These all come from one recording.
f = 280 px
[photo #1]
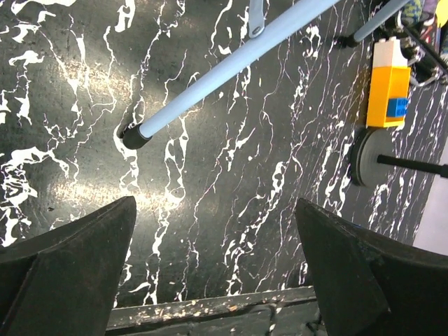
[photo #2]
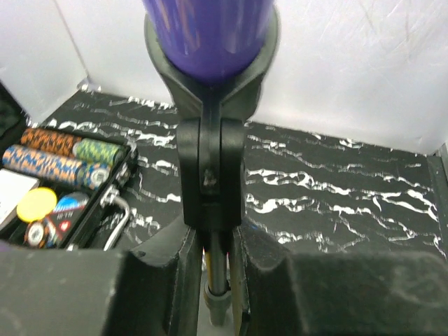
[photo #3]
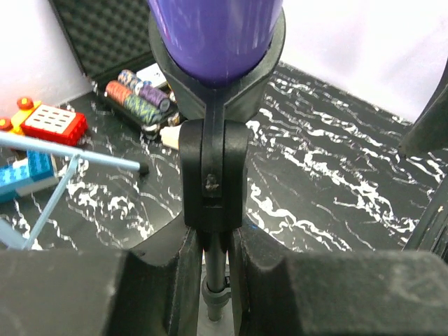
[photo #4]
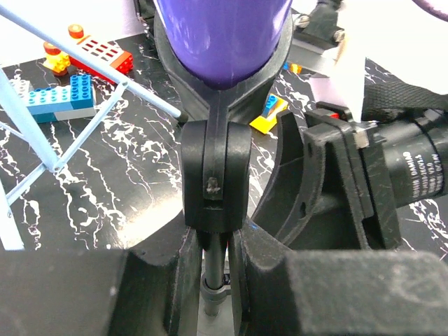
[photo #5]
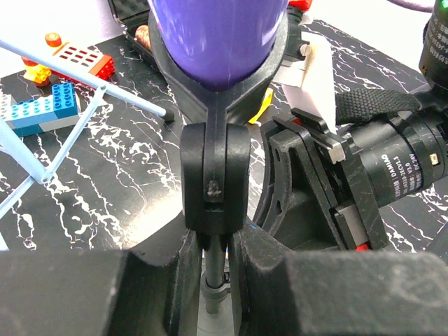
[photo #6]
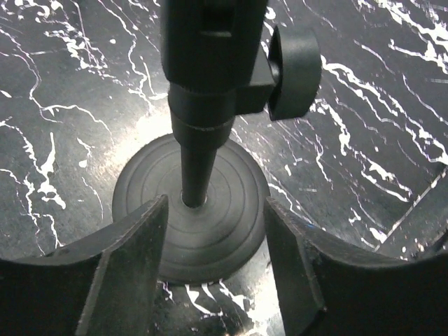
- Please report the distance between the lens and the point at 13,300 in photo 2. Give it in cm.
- 3.0cm
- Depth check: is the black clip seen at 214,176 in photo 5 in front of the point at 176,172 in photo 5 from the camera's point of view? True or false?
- true
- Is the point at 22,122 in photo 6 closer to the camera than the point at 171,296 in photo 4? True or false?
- false
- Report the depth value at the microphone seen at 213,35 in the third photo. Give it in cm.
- 6.8cm
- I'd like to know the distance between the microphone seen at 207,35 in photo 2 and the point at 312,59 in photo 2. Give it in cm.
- 41.0cm
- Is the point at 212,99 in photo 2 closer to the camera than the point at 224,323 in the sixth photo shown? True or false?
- true
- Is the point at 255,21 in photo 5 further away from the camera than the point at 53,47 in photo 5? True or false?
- false
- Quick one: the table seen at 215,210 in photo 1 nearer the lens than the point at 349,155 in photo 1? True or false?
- true
